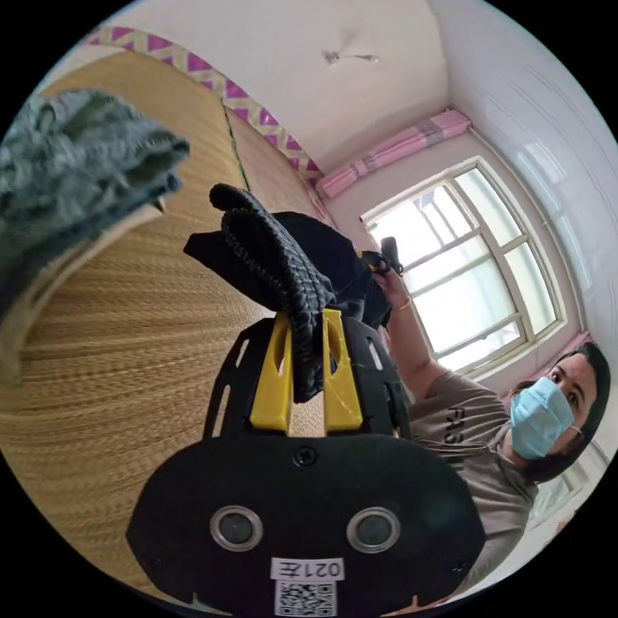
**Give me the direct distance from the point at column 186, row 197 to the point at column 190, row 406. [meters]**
0.452m or so.

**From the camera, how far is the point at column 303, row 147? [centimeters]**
Estimated at 201.4cm.

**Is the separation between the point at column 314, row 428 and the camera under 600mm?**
Yes.

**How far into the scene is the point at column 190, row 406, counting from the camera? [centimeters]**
It's roughly 22.4cm from the lens.

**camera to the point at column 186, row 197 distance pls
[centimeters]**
37.2cm, roughly.

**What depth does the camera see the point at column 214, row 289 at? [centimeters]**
35.6cm, roughly.

